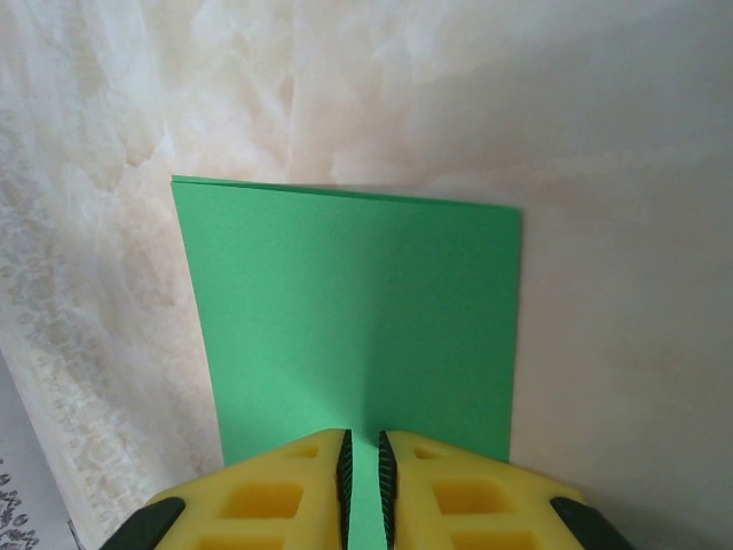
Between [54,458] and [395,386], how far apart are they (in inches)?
21.44

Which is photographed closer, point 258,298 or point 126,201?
point 258,298

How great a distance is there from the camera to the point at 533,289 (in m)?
0.06

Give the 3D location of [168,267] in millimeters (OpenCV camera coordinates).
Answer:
(-61, -4, 138)

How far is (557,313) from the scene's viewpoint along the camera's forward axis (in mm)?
61

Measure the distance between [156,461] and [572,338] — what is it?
8.58 inches

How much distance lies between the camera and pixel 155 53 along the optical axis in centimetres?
10.6

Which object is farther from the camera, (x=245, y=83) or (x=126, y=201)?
(x=126, y=201)

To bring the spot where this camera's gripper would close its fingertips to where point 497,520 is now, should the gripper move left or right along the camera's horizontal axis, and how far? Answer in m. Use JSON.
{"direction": "right", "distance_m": 0.017}

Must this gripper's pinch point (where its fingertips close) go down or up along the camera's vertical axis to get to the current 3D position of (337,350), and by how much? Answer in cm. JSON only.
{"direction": "up", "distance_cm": 2.1}

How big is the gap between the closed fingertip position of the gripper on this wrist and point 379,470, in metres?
0.005

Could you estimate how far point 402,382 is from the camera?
0.276 feet

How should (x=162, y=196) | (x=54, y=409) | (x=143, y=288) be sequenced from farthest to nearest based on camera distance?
(x=54, y=409) → (x=143, y=288) → (x=162, y=196)

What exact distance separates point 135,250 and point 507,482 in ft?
0.45

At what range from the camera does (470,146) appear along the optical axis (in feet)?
0.20

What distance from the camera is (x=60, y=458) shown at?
1.470 feet

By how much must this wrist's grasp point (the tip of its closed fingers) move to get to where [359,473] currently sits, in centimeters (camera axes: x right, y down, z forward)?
(-0.2, 0.9, 1.0)

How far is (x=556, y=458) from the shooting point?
0.07 m

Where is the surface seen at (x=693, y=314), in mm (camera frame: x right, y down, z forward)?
(37, 4, 51)

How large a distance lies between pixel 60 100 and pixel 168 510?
6.04 inches

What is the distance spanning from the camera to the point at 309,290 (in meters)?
0.09

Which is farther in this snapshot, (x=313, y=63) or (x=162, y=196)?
(x=162, y=196)

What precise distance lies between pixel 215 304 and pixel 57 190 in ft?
0.39

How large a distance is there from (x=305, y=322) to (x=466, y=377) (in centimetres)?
3.9

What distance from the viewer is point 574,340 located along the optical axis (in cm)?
6.1

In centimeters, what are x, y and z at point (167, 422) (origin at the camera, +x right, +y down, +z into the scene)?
(-8.3, 5.9, 18.6)

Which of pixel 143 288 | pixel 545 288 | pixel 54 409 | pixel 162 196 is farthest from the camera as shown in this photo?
pixel 54 409
